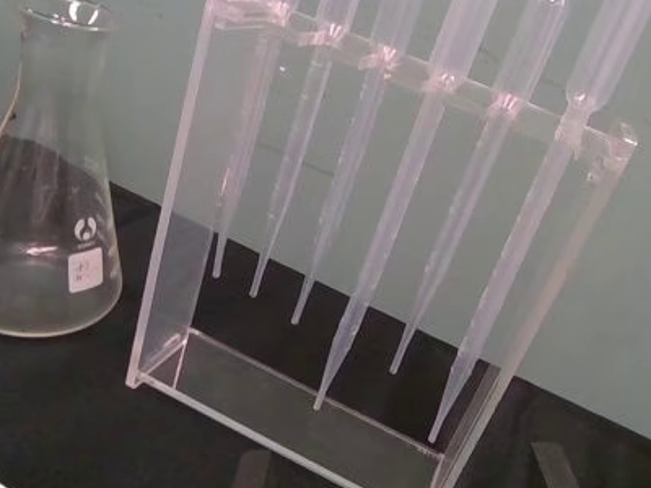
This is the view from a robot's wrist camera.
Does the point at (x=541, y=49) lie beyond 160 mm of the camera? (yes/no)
Yes
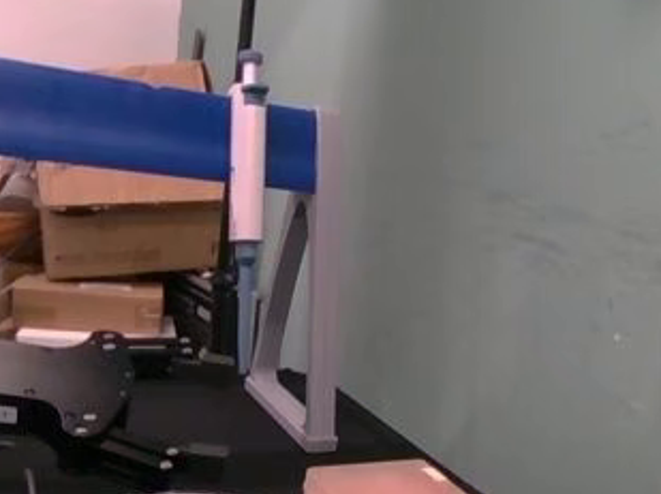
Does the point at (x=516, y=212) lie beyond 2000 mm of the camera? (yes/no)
No
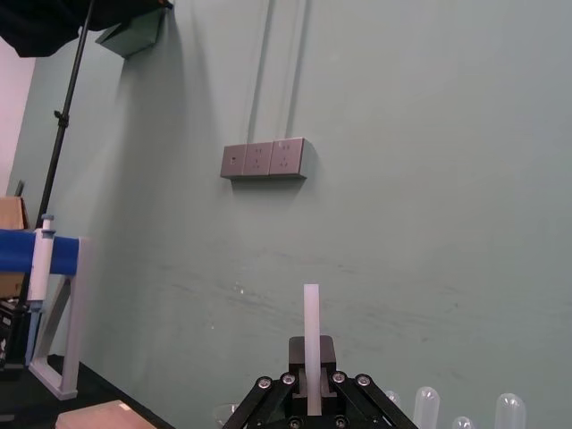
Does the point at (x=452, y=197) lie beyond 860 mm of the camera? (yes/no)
No
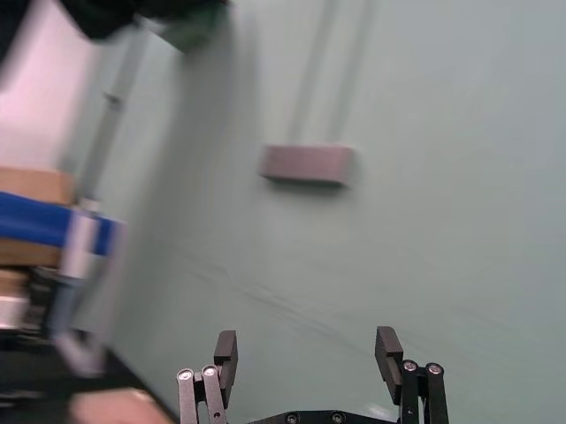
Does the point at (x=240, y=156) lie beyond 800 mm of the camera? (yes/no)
Yes
